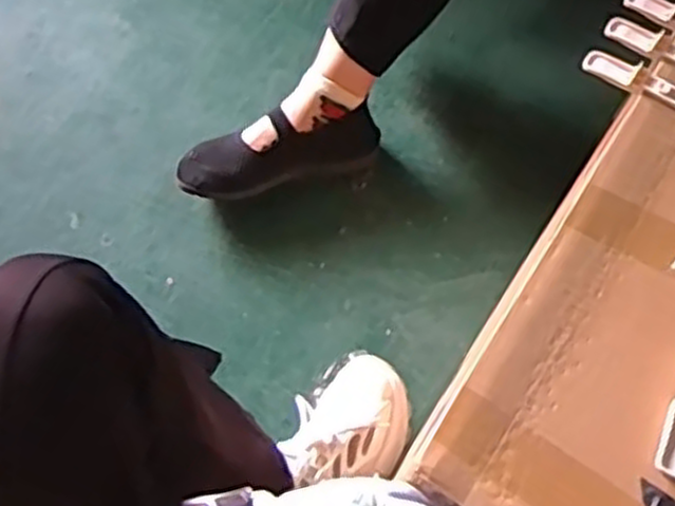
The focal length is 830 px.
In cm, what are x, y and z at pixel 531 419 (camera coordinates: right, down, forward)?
(13.9, 11.8, 60.6)

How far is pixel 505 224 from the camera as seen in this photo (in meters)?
1.02

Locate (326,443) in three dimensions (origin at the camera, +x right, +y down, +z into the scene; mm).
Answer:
(-11, 183, 827)

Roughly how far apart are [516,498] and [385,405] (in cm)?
27.6

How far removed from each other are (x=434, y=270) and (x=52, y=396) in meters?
0.57

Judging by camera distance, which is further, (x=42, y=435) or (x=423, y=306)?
(x=423, y=306)

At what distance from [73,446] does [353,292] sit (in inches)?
19.20

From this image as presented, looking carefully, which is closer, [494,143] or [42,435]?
[42,435]

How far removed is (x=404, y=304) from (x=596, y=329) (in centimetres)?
37.5

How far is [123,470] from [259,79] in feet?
2.03

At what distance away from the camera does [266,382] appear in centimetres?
94.9

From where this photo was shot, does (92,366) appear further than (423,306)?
No

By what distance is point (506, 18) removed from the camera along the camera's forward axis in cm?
114.3

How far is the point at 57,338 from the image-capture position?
524mm

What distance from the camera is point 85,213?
3.298ft

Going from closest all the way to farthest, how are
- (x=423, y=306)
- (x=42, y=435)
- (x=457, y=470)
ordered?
(x=42, y=435), (x=457, y=470), (x=423, y=306)

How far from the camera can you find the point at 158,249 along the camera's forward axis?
99.7cm

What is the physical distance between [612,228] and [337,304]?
1.293 feet

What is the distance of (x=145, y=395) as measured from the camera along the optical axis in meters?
0.60

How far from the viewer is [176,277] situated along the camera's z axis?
3.238 feet

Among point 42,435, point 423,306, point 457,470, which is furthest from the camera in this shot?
point 423,306

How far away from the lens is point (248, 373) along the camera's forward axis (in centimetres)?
94.8

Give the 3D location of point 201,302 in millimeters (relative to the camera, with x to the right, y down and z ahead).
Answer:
(-160, 56, 976)
